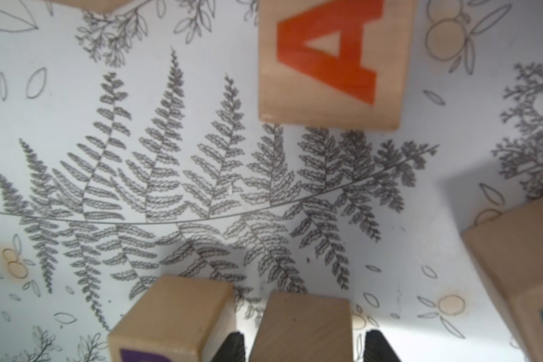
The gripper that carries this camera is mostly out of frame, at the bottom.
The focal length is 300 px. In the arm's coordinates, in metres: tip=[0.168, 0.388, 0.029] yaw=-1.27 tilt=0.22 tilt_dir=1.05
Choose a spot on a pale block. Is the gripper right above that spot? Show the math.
Pale block: pixel (166, 339)
Spot straight below the gripper: (302, 347)
Error right in the picture ~ -0.038 m
Error up in the picture ~ 0.008 m
Picture right, in the arm's axes = (cos(yaw), sin(yaw)) = (cos(-1.27), sin(-1.27)) = (0.296, -0.955)
Picture up, in the arm's axes = (-sin(yaw), cos(yaw)) = (0.955, 0.296)
Move = error right * picture right + error up * picture up = -0.038 * (0.296, -0.955) + 0.008 * (0.955, 0.296) = (-0.004, 0.039) m
New position = tip + move = (0.168, 0.388) + (-0.004, 0.039) = (0.164, 0.427) m
Distance to move = sqrt((-0.004)**2 + 0.039**2) = 0.039 m
Lined up (within 0.02 m)? 0.039 >= 0.02, so no
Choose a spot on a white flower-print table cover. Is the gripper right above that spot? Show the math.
White flower-print table cover: pixel (76, 163)
Spot straight below the gripper: (302, 347)
Error right in the picture ~ -0.083 m
Error up in the picture ~ 0.049 m
Picture right, in the arm's axes = (cos(yaw), sin(yaw)) = (cos(-1.27), sin(-1.27)) = (0.296, -0.955)
Picture up, in the arm's axes = (-sin(yaw), cos(yaw)) = (0.955, 0.296)
Move = error right * picture right + error up * picture up = -0.083 * (0.296, -0.955) + 0.049 * (0.955, 0.296) = (0.022, 0.094) m
New position = tip + move = (0.168, 0.388) + (0.022, 0.094) = (0.190, 0.482) m
Distance to move = sqrt(0.022**2 + 0.094**2) = 0.097 m
Lined up (within 0.02 m)? 0.097 >= 0.02, so no
